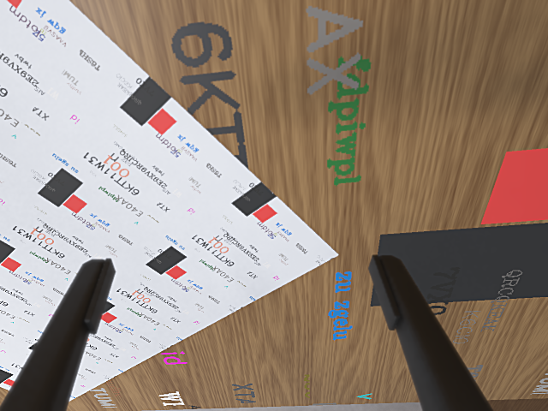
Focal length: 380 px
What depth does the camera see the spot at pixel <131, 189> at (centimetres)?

18.2 cm.

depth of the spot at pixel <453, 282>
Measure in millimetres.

234 mm.

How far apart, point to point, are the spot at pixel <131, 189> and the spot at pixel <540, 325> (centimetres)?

26.9 cm.

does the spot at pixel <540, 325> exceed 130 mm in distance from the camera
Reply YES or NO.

YES.

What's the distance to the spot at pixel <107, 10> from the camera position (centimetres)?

13.3 cm.

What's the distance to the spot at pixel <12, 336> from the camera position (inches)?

10.1 in.

